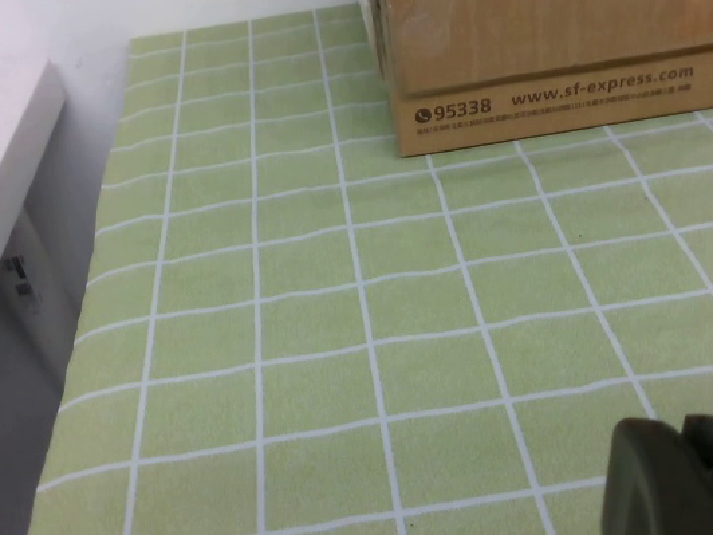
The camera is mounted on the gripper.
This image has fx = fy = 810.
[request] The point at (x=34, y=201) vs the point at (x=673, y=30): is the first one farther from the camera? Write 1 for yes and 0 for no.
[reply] 1
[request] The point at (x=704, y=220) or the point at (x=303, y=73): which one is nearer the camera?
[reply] point at (x=704, y=220)
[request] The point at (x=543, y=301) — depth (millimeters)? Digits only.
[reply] 355
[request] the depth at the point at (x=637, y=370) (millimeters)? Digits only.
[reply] 320
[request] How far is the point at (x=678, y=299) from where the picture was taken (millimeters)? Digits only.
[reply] 346
